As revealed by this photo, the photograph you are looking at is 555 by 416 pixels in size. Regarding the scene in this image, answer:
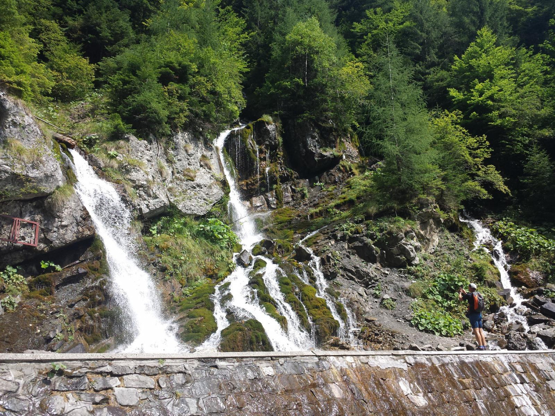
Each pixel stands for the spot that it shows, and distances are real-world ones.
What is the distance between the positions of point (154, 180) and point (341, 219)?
7.65 meters

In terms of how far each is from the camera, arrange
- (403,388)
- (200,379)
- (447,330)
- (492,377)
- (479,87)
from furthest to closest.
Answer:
(479,87) → (447,330) → (492,377) → (403,388) → (200,379)

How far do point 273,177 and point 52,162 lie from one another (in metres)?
10.5

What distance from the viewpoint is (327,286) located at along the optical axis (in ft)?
36.9

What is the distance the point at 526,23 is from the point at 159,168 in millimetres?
31984

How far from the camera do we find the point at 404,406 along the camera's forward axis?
3.99 metres

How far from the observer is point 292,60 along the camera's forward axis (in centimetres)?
2092

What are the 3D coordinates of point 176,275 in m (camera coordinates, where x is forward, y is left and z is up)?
(10.84, 3.20, -2.14)

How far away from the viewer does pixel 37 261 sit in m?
9.04

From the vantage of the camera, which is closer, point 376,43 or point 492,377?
point 492,377

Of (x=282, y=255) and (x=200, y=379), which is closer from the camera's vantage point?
(x=200, y=379)

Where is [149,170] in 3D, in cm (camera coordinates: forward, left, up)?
(1317, 492, 145)

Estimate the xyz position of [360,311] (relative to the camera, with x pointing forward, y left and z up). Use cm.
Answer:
(1038, -253, -313)

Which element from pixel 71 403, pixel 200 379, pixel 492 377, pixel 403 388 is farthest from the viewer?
pixel 492 377

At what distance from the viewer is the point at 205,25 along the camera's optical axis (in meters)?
20.5

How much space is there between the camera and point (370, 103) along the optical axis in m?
17.5

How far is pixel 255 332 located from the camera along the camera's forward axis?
335 inches

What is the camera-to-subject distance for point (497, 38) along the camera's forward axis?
2545 cm

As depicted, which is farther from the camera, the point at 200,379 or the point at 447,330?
the point at 447,330

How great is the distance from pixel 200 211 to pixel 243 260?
3153mm

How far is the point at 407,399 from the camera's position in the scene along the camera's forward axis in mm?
4082

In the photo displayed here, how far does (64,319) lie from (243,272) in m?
5.25

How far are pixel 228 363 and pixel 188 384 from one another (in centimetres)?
45
